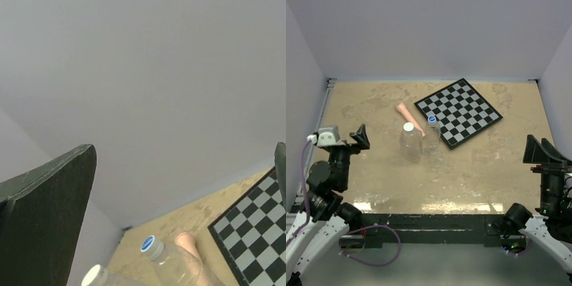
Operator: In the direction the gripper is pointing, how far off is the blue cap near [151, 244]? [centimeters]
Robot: approximately 6.7 centimetres
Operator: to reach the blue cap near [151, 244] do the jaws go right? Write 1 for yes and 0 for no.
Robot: 0
